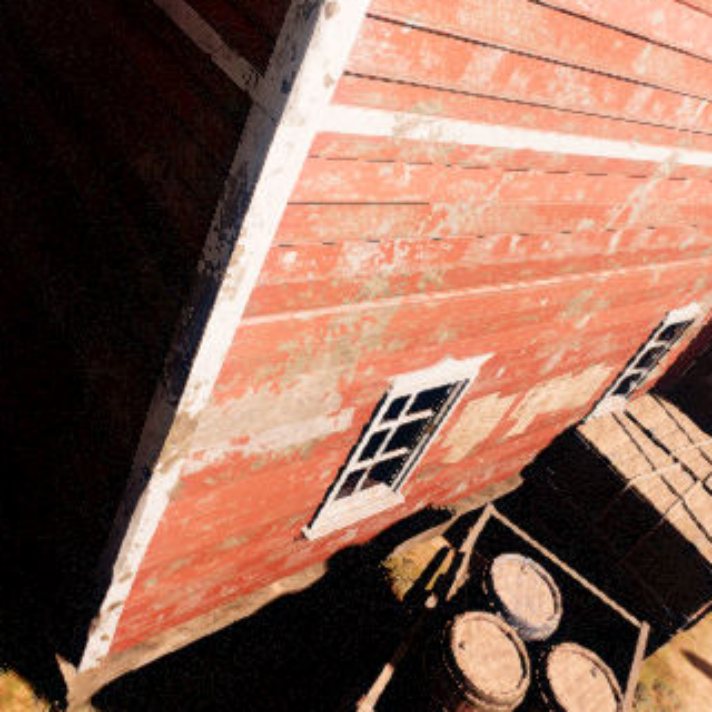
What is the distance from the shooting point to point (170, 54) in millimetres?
2988

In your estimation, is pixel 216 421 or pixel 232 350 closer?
pixel 232 350

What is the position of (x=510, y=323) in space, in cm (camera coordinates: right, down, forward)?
(109, -24, 499)

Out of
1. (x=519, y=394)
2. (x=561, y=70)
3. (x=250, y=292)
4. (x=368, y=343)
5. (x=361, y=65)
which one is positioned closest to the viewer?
(x=361, y=65)

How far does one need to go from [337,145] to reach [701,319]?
269 inches

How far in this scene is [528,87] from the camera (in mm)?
3196

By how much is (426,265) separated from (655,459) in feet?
17.6

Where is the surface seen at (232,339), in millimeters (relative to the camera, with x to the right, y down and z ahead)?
(-558, -88, 3223)

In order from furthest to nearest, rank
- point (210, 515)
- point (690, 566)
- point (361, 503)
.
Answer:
point (690, 566)
point (361, 503)
point (210, 515)

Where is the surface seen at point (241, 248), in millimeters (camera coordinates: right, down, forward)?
(-455, -438, 2805)

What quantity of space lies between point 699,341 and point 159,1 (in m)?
7.99

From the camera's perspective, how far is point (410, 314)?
4.03 meters

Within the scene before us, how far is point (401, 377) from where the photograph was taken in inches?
177

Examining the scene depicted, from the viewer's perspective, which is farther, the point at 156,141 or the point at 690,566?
the point at 690,566

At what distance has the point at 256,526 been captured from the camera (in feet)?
15.9

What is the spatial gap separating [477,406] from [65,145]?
3.53 metres

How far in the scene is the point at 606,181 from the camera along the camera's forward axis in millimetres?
4342

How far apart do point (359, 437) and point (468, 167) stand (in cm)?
209

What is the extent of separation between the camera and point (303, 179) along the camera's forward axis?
2772 millimetres

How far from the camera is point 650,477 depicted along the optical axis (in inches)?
302

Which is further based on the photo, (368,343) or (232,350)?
(368,343)

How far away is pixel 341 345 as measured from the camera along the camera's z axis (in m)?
3.86

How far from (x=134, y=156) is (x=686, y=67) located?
121 inches
